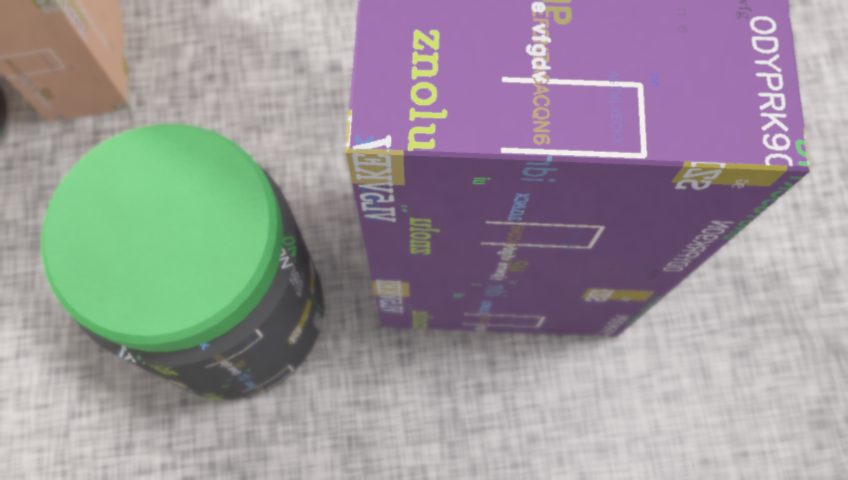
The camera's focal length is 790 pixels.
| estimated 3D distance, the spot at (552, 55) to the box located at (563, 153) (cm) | 2.3 |
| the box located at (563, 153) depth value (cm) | 16.3 |
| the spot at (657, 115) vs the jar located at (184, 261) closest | spot at (657, 115) |
